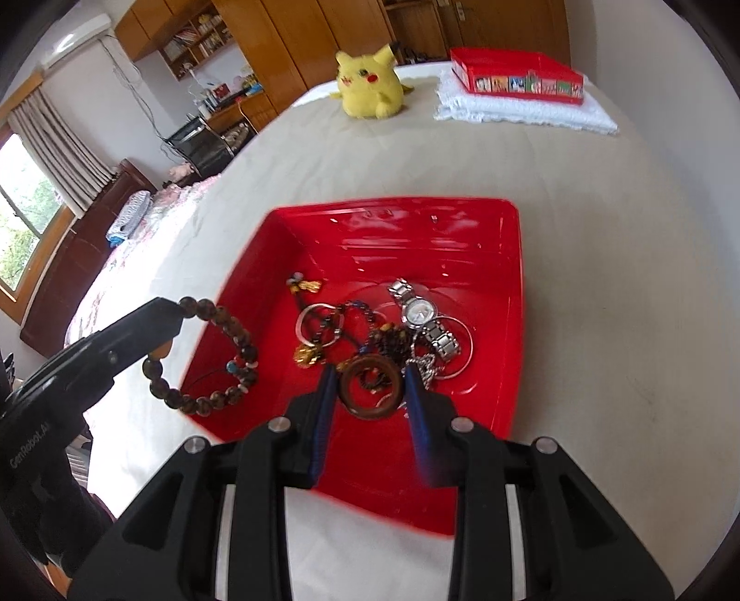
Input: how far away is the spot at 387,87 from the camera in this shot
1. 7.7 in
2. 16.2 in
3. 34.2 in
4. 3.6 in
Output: 2.
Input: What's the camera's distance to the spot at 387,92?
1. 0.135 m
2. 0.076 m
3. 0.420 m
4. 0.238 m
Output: 3.
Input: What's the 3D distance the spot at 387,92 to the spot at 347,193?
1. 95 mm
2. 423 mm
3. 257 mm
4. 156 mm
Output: 3.
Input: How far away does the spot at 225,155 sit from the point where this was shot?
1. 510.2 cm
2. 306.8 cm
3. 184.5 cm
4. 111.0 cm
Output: 3.
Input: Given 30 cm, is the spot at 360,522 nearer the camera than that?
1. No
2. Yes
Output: 2.
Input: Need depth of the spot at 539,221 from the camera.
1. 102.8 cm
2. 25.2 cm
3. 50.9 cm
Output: 2.
